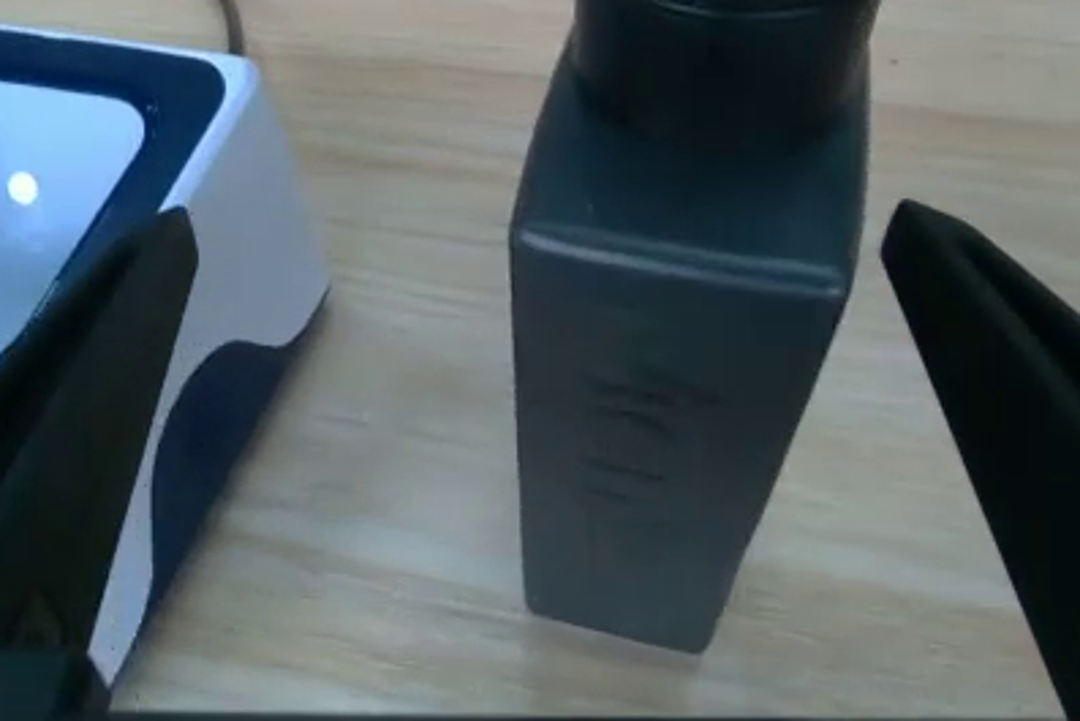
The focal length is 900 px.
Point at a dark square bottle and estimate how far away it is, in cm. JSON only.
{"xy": [662, 368], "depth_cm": 9.7}
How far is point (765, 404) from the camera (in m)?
0.098
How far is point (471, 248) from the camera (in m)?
0.233
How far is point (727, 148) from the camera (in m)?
0.091
